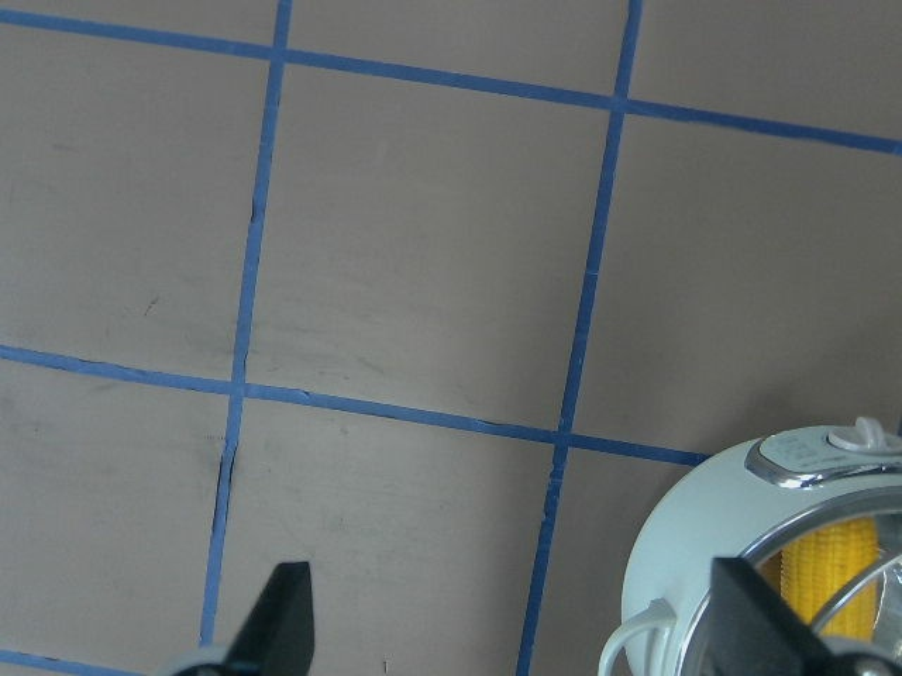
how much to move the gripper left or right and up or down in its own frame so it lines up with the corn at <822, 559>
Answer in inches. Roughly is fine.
8 right, then 4 down
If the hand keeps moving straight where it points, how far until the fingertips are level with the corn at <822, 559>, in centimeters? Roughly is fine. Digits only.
21
